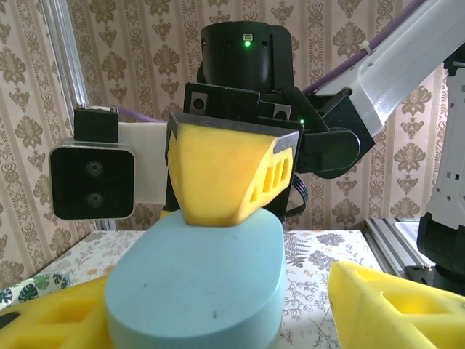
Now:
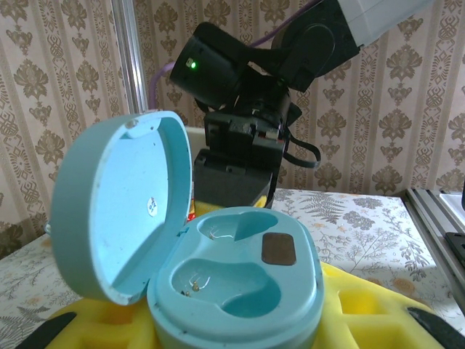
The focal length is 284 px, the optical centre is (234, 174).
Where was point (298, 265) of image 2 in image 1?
out of view
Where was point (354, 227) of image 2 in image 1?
[320, 270]
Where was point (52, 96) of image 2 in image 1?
out of view
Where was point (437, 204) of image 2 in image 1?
[394, 234]
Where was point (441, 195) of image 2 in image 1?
[396, 223]
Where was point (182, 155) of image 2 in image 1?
moved
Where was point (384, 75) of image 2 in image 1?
hidden
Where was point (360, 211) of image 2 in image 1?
[324, 249]
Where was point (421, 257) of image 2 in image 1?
hidden
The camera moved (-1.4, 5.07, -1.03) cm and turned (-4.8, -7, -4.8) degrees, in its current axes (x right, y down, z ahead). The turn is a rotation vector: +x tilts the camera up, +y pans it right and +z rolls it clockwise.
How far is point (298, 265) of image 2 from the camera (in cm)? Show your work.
Match in image 1: out of view, so can't triangulate
Estimated depth: about 7.6 cm
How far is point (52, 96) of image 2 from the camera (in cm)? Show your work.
Match in image 1: out of view, so can't triangulate
Estimated depth: about 58.6 cm
